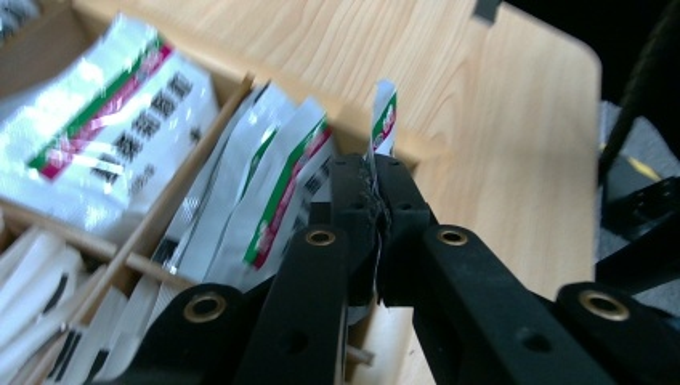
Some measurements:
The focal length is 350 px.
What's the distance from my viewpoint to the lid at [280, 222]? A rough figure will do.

I don't see the lid anywhere in the frame.

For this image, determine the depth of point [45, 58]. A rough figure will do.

122 mm

